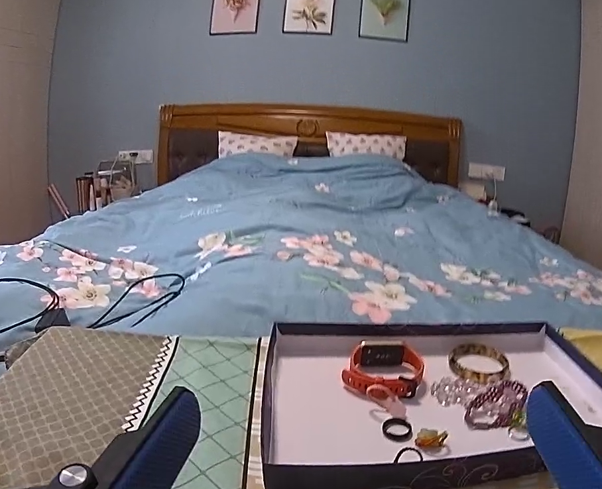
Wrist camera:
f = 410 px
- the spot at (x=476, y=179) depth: 238.0 cm
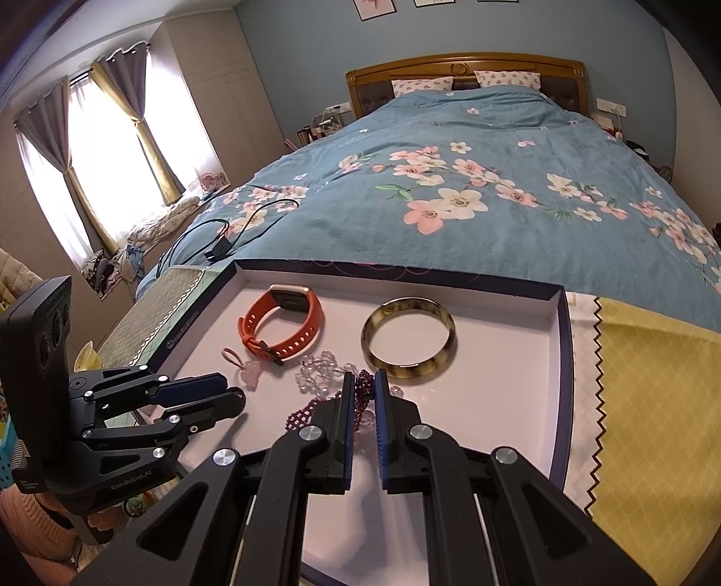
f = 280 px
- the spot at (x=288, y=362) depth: 19.3 cm
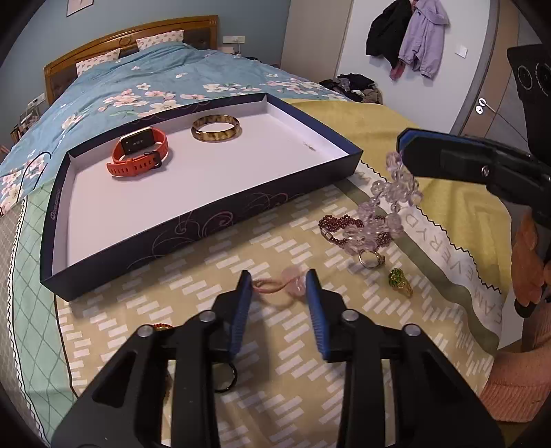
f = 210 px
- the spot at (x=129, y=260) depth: 10.9 cm
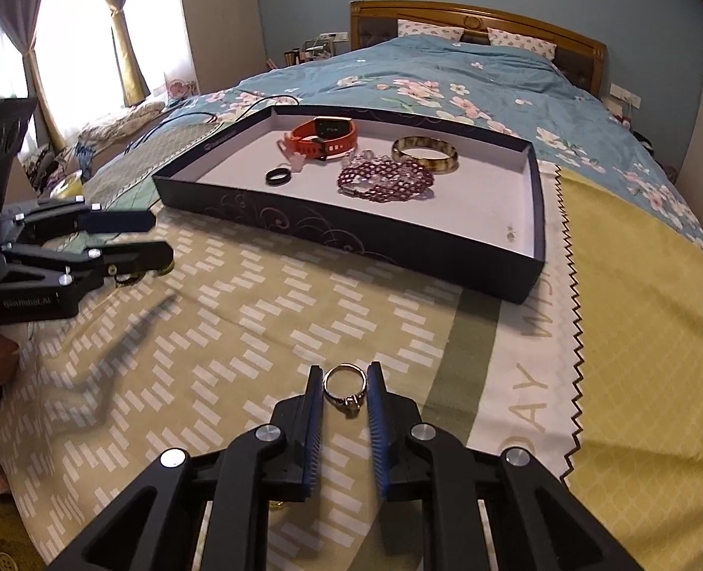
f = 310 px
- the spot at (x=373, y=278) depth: 16.9 cm
